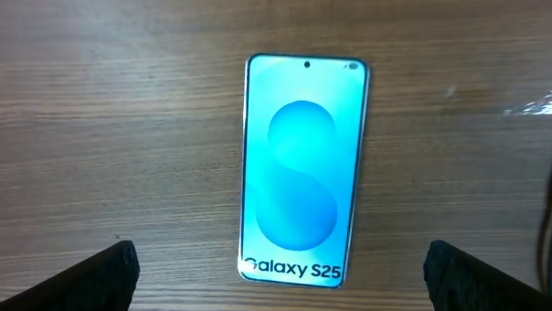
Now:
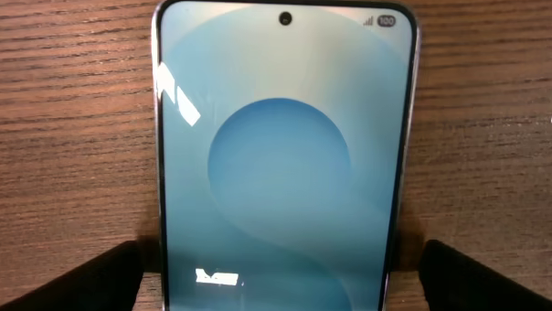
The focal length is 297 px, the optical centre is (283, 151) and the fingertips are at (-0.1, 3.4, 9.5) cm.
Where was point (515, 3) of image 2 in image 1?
[418, 57]
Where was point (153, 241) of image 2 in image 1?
[236, 170]
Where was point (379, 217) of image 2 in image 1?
[350, 158]
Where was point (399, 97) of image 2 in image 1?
[359, 100]
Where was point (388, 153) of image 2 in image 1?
[354, 126]
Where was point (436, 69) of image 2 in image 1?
[379, 87]
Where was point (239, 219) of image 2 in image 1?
[281, 158]
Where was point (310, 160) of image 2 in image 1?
[316, 129]
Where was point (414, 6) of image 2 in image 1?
[368, 58]
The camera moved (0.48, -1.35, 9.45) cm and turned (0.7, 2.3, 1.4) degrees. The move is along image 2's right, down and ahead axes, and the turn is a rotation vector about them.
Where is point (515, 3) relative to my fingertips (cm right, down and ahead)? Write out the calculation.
Same point in image 1: (418, 57)
Lens distortion: small
Without the rotation = (418, 57) rotated by (-0.7, -2.3, -1.4) degrees = (401, 59)
Shift in x = 401 - 515 = -114 px
Pixels from centre = 401 - 283 = 118 px
Depth = (focal length * move right - pixels from centre * move ahead) / shift = (297 * 0.48 - 118 * 9.45) / (-114) = (142.56 - 1115.1) / (-114) = -972.54 / (-114) = 8.5 cm
Right of the camera = (x - centre x) * depth / focal length = (515 - 283) * 8.5 / 297 = 6.6 cm
Down from the camera = (y - centre y) * depth / focal length = (3 - 151) * 8.5 / 297 = -4.2 cm
From the fingertips = (right, down, depth) - fingertips = (6.6, -4.2, 8.5) - (-0.1, 3.4, 9.5) = (6.7, -7.6, -1.0) cm
Is that point where the fingertips would close? no
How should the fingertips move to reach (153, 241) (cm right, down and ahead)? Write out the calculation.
Same point in image 1: (236, 170)
Lens distortion: small
Without the rotation = (236, 170) rotated by (-0.7, -2.3, -1.4) degrees = (224, 175)
Shift in x = 224 - 153 = 71 px
Pixels from centre = 224 - 283 = -59 px
Depth = (focal length * move right - pixels from centre * move ahead) / shift = (297 * 0.48 - (-59) * 9.45) / 71 = (142.56 - (-557.55)) / 71 = 700.11 / 71 = 9.9 cm
Right of the camera = (x - centre x) * depth / focal length = (153 - 283) * 9.9 / 297 = -4.3 cm
Down from the camera = (y - centre y) * depth / focal length = (241 - 151) * 9.9 / 297 = 3.0 cm
From the fingertips = (right, down, depth) - fingertips = (-4.3, 3.0, 9.9) - (-0.1, 3.4, 9.5) = (-4.2, -0.4, 0.4) cm
Is that point where the fingertips would close? maybe
